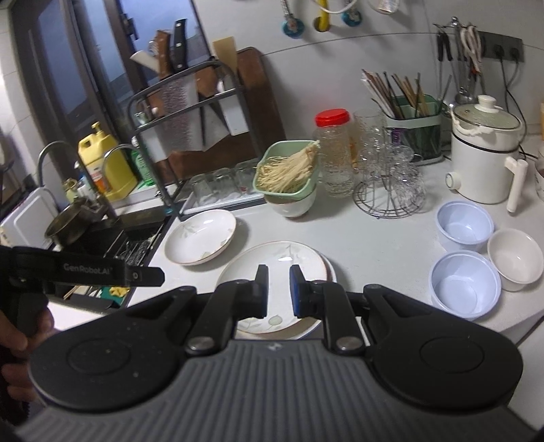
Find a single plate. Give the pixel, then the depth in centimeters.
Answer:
[201, 236], 59.4 centimeters

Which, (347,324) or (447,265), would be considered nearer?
(347,324)

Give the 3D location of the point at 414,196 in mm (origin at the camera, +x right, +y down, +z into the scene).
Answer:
(264, -23, 425)

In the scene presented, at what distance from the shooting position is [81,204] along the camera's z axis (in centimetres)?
85.4

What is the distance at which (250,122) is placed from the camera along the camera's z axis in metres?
0.522

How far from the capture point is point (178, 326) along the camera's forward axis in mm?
66

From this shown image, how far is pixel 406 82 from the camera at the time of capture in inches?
18.49

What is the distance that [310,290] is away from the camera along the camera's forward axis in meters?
0.096

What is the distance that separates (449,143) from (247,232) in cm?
65.5

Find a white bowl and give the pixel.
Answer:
(515, 255)

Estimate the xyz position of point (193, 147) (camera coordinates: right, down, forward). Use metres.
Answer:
(-0.196, -0.145, 0.572)

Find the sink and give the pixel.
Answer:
(136, 238)

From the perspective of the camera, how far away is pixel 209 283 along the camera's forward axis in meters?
0.462

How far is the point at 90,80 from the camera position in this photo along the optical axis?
0.714 meters

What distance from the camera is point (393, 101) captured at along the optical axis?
0.514m

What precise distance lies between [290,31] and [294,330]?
25.36 inches

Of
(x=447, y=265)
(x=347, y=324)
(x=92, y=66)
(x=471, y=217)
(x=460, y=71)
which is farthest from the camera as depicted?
(x=92, y=66)

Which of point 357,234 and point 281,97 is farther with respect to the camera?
point 281,97

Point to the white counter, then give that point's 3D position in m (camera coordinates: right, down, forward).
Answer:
[374,245], at (0.180, 0.068, 0.428)

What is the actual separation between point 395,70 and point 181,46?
53.5cm

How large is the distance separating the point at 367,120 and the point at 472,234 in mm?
350
